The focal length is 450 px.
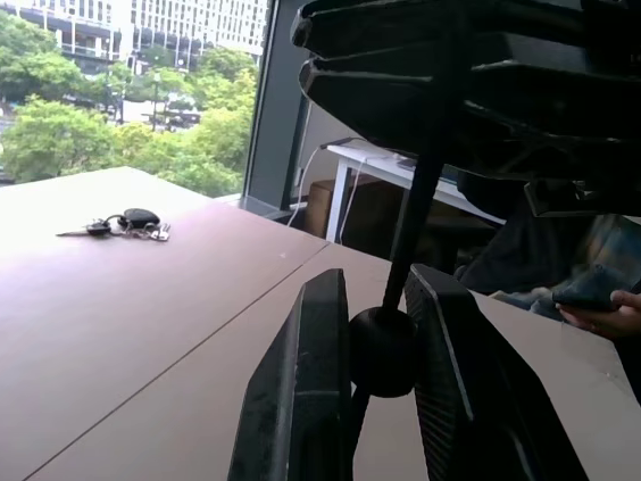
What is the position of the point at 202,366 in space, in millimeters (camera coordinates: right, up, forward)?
(-93, -100, 357)

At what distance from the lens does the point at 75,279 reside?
42.8 cm

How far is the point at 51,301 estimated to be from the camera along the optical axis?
0.389 metres

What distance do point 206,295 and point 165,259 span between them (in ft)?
0.273

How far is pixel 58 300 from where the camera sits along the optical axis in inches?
15.45

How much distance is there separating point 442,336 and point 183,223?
1.866 feet

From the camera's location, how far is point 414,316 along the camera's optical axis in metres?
0.090

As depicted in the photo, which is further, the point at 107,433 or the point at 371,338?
the point at 107,433

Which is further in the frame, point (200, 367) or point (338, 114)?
point (200, 367)

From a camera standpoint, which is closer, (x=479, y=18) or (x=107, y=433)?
(x=479, y=18)

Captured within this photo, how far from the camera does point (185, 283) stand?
46.6cm

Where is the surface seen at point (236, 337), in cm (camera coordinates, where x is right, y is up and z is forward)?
(-7.4, -8.6, 40.0)

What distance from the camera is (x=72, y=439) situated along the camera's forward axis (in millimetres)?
274

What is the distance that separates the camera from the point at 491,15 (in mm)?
78

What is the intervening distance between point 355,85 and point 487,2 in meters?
0.027

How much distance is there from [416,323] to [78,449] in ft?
0.877

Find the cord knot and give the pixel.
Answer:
(384, 349)

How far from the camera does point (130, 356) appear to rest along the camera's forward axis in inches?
13.75
